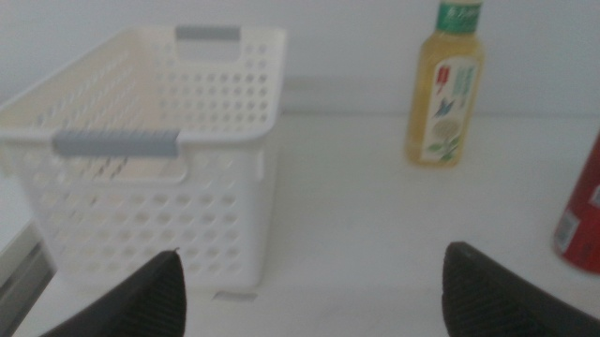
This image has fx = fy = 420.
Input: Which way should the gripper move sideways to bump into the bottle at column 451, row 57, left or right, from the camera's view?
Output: Right
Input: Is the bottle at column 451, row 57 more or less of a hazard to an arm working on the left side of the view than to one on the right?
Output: Less
